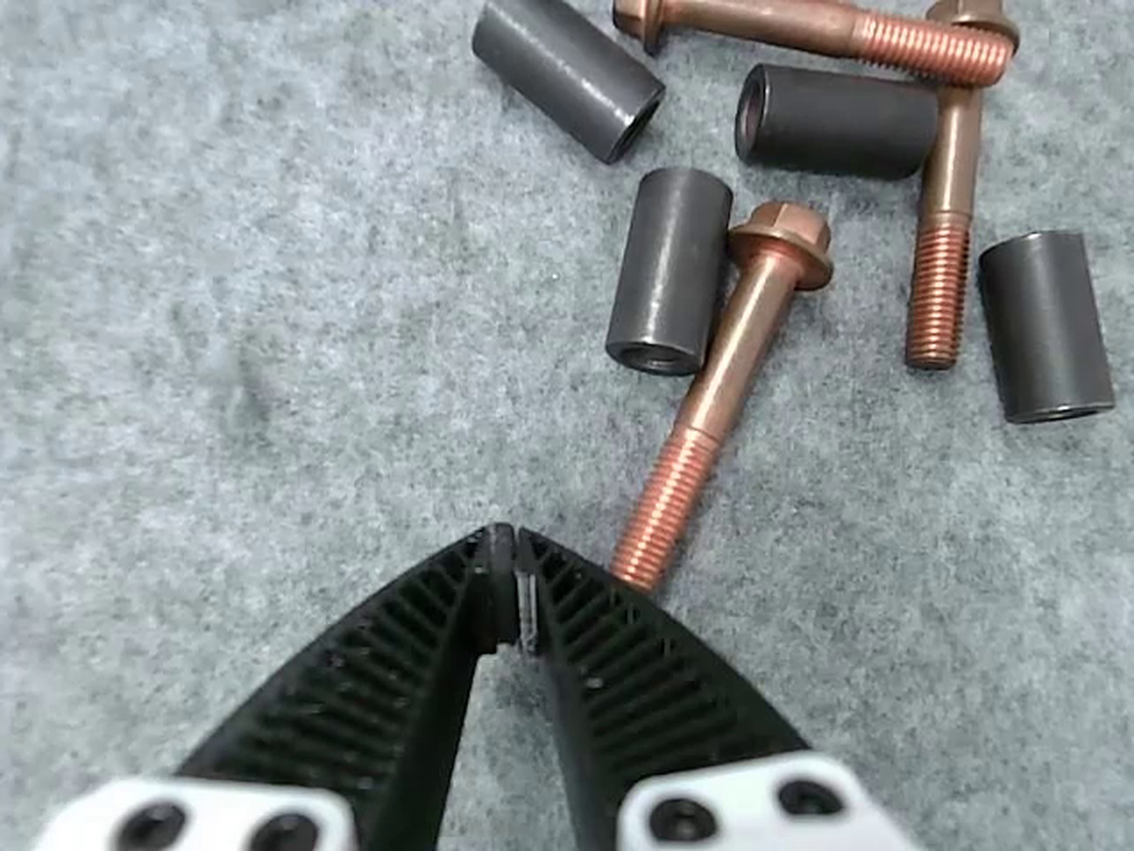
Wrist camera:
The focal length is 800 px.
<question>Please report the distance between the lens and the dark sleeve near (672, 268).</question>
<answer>13.8cm</answer>
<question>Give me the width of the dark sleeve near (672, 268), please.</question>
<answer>1.8cm</answer>
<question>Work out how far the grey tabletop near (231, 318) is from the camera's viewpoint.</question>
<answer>14.9cm</answer>
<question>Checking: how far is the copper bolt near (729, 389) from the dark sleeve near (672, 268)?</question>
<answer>2.4cm</answer>
